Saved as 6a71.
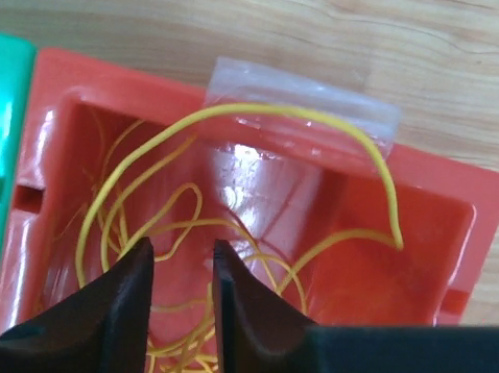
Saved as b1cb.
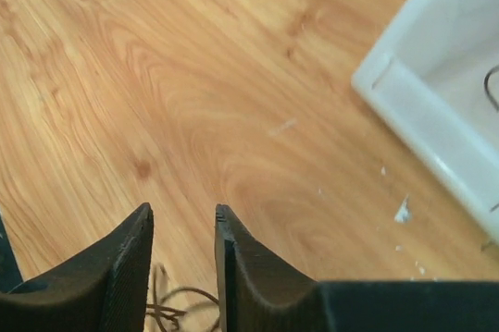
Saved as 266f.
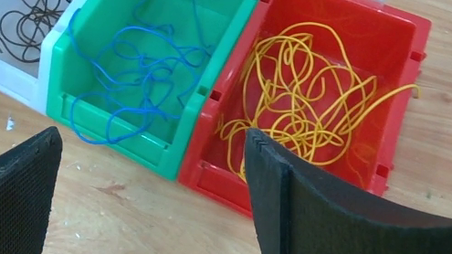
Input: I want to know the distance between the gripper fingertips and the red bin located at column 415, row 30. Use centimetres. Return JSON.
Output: {"result_cm": 23}
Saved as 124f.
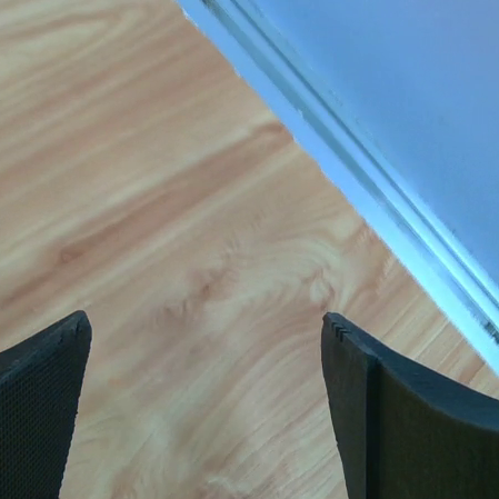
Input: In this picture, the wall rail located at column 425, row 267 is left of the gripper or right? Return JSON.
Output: {"result": "right"}
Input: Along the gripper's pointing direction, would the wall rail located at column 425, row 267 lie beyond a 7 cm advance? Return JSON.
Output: {"result": true}
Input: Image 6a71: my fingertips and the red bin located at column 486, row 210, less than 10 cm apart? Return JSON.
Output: {"result": true}
